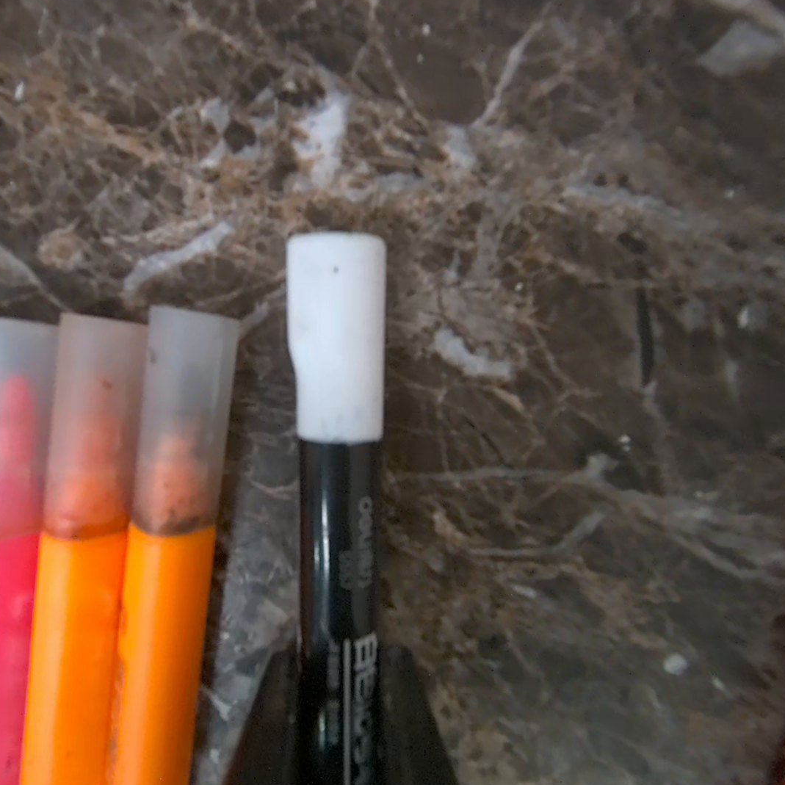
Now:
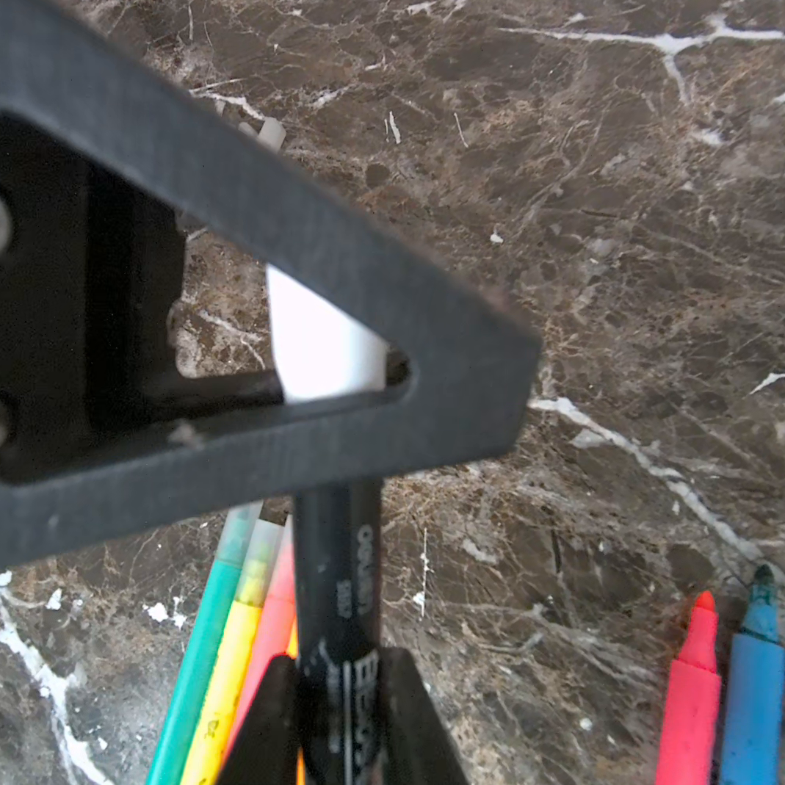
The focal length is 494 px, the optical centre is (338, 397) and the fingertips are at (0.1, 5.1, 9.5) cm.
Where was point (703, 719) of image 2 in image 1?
out of view
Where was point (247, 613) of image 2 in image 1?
out of view
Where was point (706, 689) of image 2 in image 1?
out of view
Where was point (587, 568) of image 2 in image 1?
[708, 367]
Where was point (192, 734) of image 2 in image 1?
out of view
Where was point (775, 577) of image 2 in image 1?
out of view
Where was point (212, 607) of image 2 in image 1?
out of view
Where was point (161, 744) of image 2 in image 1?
out of view
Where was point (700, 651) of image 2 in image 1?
out of view
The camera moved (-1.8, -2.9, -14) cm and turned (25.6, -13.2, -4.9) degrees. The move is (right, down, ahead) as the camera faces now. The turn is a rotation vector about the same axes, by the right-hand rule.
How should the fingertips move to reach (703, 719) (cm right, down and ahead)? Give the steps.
Match in image 1: out of view, so can't triangulate
Depth ~ 16.9 cm
Right of the camera ~ 12.5 cm
Down from the camera ~ 10.3 cm
Offset = (right, down, depth) - fingertips = (12.5, 10.3, 16.9) - (0.1, 5.1, 9.5) = (12.4, 5.2, 7.4) cm
Between the fingers? no
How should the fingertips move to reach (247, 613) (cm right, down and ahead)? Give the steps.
Match in image 1: out of view, so can't triangulate
Depth ~ 22.2 cm
Right of the camera ~ -4.1 cm
Down from the camera ~ 9.0 cm
Offset = (right, down, depth) - fingertips = (-4.1, 9.0, 22.2) - (0.1, 5.1, 9.5) = (-4.2, 3.9, 12.7) cm
Between the fingers? no
